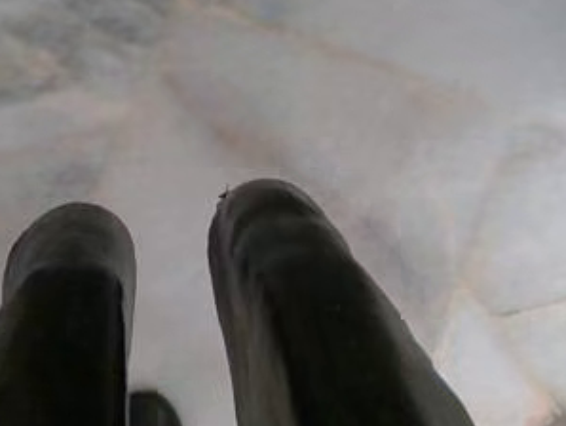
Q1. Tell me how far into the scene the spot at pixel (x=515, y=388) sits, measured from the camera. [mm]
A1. Roughly 638 mm.

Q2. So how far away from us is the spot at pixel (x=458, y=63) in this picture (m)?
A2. Roughly 0.652 m.

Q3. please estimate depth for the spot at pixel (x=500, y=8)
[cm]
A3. Roughly 66.0 cm.

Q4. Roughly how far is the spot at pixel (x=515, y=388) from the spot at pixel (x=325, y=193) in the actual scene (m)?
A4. Roughly 0.218 m.

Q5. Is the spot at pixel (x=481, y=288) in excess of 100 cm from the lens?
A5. No.

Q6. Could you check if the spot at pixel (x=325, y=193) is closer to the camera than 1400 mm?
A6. Yes.

